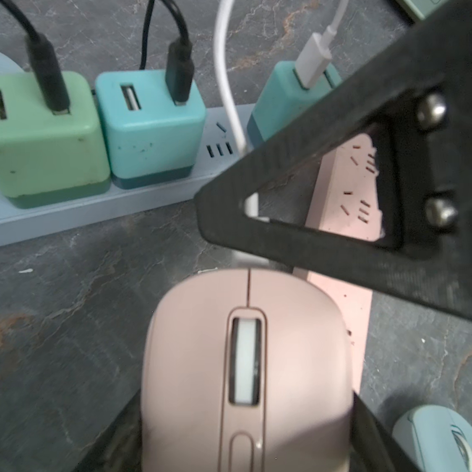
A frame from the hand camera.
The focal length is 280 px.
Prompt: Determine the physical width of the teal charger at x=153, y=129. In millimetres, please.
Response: I'd estimate 40 millimetres.

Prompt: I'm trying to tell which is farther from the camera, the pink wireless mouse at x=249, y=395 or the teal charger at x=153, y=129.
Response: That's the teal charger.

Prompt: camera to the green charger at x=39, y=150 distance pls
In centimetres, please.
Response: The camera is 9.7 centimetres from the green charger at x=39, y=150.

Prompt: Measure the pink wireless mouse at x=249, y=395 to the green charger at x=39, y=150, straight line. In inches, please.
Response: About 3.9 inches.

